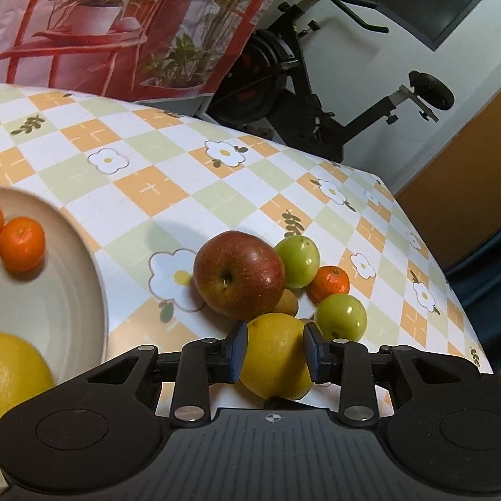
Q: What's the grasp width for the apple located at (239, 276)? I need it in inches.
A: about 2.5 inches
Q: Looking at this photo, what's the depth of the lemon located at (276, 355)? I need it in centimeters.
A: about 15.3 centimeters
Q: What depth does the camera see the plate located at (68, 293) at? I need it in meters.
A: about 0.150 meters
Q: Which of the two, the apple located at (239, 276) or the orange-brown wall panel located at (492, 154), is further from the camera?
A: the orange-brown wall panel
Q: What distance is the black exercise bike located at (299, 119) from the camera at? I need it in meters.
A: about 1.151 meters
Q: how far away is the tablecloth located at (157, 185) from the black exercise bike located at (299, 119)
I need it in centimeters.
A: about 107.4 centimeters
